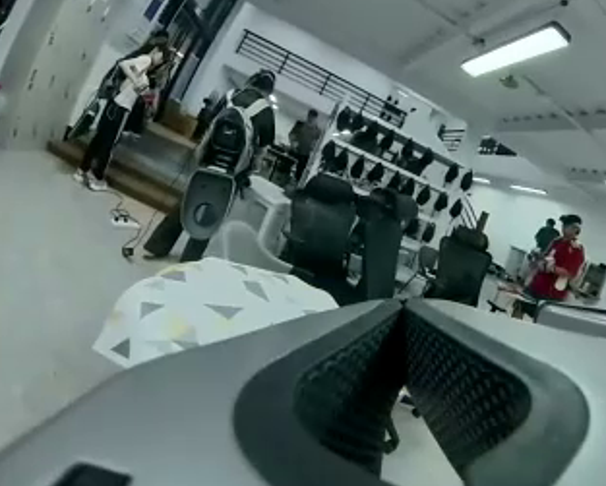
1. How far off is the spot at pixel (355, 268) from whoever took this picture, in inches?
83.8 inches
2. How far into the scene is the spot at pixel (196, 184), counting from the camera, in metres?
1.989 metres
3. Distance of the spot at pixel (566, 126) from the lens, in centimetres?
237.4 centimetres
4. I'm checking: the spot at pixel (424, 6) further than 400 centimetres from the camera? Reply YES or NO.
NO
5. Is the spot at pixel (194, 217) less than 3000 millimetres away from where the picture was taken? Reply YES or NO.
YES
